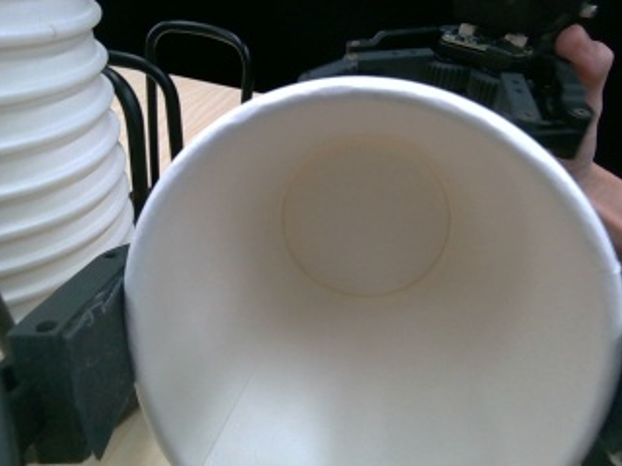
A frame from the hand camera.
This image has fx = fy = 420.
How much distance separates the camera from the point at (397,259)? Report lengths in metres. 0.127 metres
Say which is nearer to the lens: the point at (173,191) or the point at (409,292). the point at (173,191)
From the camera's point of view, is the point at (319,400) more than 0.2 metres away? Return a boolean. false
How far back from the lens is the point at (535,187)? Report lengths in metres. 0.066 metres
